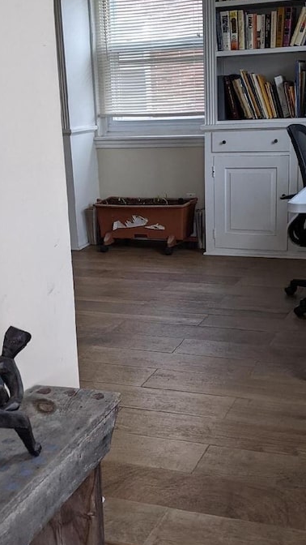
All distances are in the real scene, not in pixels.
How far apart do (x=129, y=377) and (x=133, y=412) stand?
0.33m

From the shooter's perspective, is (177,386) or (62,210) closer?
(62,210)

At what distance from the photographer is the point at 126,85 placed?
213 inches

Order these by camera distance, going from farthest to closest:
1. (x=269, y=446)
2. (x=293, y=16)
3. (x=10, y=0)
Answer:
(x=293, y=16) > (x=269, y=446) > (x=10, y=0)

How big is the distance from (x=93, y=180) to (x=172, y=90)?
0.92m

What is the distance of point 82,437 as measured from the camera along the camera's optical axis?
140 cm

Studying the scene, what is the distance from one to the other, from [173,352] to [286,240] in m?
1.81

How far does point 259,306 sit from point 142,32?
2.55 m

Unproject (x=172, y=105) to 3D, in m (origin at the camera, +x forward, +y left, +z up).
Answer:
(5.31, -0.14, 1.25)

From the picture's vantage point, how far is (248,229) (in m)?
4.80

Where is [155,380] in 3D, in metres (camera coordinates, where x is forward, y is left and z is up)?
(2.88, -0.01, -0.44)

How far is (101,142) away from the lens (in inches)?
217

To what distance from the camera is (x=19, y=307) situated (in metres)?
1.57

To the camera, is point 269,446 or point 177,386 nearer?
point 269,446

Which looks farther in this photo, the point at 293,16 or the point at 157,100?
the point at 157,100

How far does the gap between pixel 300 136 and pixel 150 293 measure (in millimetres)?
1218

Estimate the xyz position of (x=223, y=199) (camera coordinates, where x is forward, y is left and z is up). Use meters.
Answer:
(4.82, -0.48, 0.50)

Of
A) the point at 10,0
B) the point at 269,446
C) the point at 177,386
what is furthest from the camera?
the point at 177,386

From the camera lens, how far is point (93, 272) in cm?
460

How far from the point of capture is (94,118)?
18.1 feet

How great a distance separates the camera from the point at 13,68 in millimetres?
1499

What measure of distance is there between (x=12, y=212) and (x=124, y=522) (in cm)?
93

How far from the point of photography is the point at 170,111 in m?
5.32
